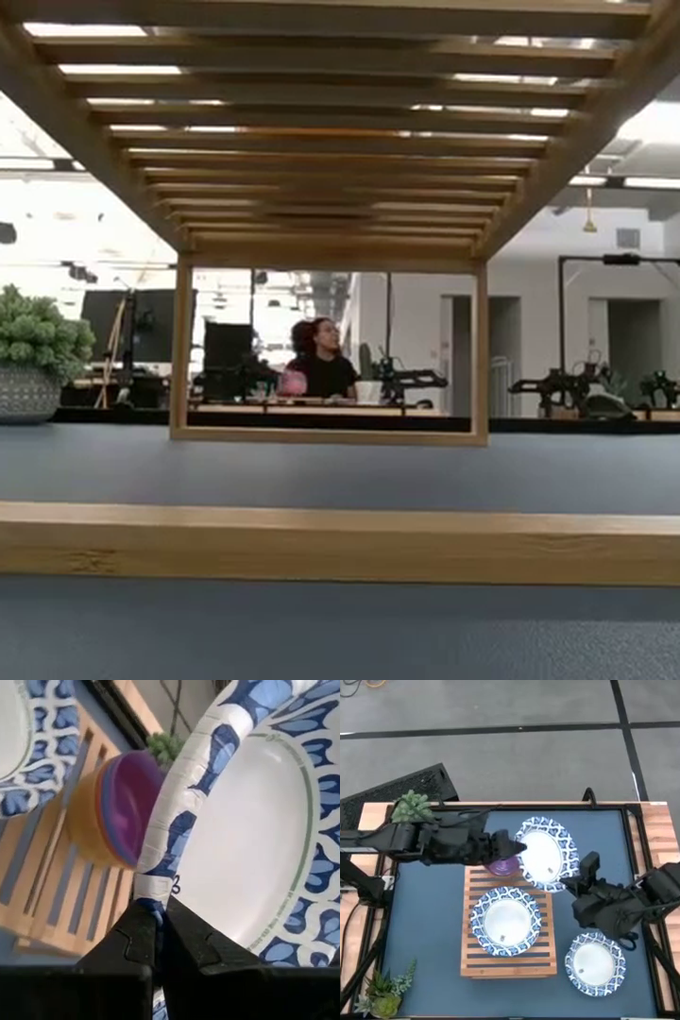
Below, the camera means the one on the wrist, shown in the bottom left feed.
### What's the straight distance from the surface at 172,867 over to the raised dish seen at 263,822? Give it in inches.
3.9 inches

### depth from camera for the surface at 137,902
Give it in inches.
Close to 3.5 inches.

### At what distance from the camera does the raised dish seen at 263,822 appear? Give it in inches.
Around 6.8 inches.

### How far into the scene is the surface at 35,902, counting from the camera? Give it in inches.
Roughly 9.7 inches.

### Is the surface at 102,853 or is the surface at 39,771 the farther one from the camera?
The surface at 102,853 lies farther out.

